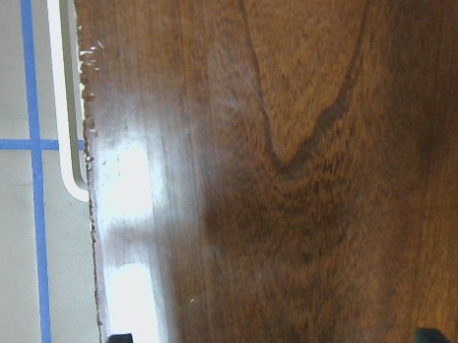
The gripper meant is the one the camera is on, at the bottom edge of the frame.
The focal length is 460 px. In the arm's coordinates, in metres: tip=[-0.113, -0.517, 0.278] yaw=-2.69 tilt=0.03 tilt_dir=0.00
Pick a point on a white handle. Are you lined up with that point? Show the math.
White handle: at (67, 143)
Spot straight below the gripper: (263, 274)
Error right in the picture ≈ -0.119 m
Error up in the picture ≈ 0.069 m
Picture right, in the arm's axes = (cos(yaw), sin(yaw)) = (cos(-2.69), sin(-2.69)) = (-0.900, -0.436)
Picture up, in the arm's axes = (-sin(yaw), cos(yaw)) = (0.436, -0.900)
Move = error right · picture right + error up · picture up = -0.119 · (-0.900, -0.436) + 0.069 · (0.436, -0.900) = (0.137, -0.010) m
Target = tip + move = (-0.113, -0.517) + (0.137, -0.010) = (0.024, -0.527) m
Distance to move = √(0.137² + (-0.010)²) = 0.137 m
Lined up (within 0.02 m)? 0.137 ≥ 0.02, so no
